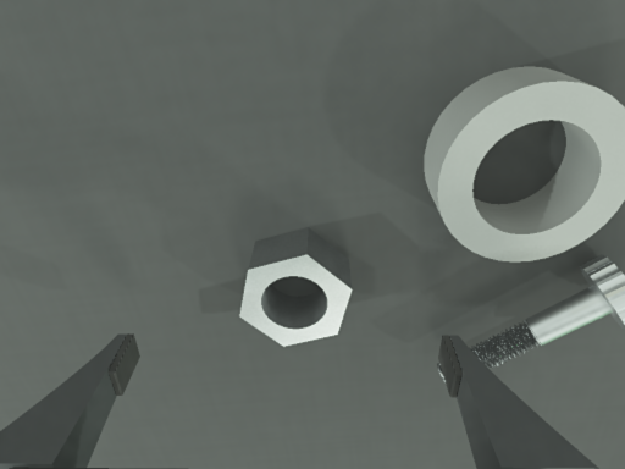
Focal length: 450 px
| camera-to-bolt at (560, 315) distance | 5.7 inches |
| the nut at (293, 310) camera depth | 6.1 inches |
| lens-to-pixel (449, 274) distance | 6.1 inches |
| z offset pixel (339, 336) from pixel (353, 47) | 2.0 inches |
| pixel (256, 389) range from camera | 7.3 inches |
